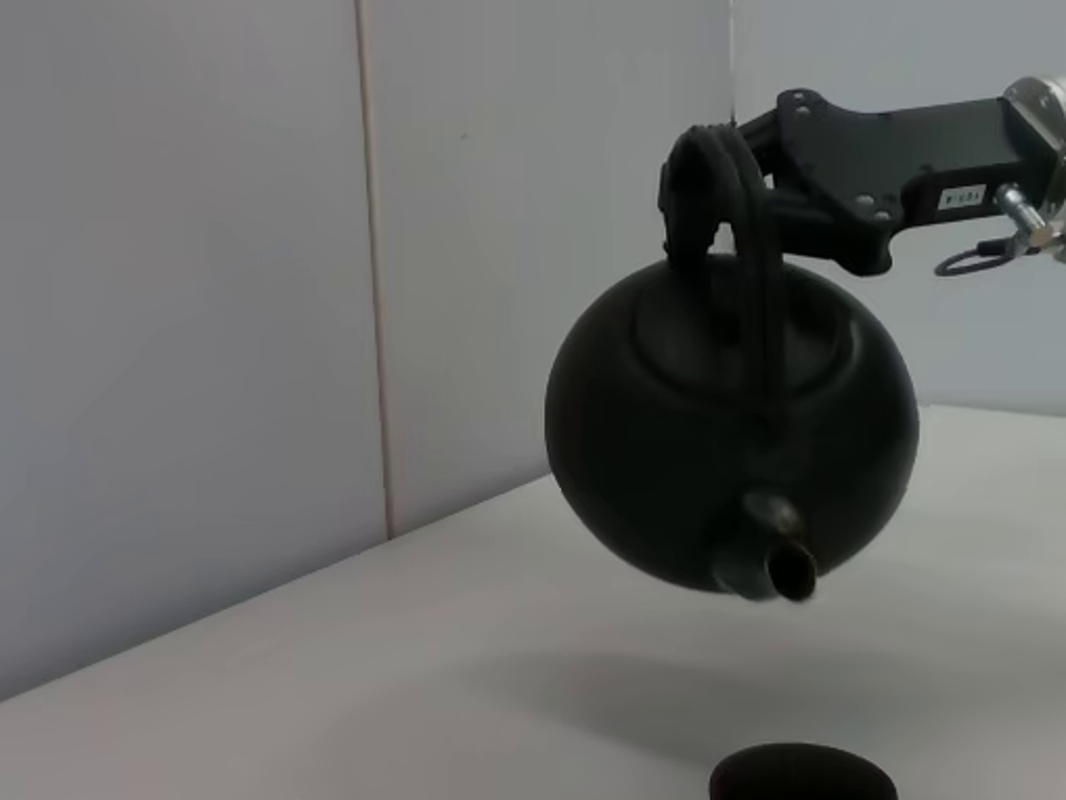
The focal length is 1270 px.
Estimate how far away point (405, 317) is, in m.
0.680
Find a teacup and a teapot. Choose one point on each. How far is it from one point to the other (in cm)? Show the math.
Teacup: at (801, 790), depth ≈ 37.9 cm
Teapot: at (729, 447), depth ≈ 37.6 cm
Difference across the image ≈ 10.4 cm
Depth difference = 37.9 - 37.6 = 0.3 cm
Straight-line distance = √(difference across the image² + depth difference²) = √(10.4² + 0.3²) = 10.4 cm
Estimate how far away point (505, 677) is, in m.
0.503
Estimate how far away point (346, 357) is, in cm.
64.6
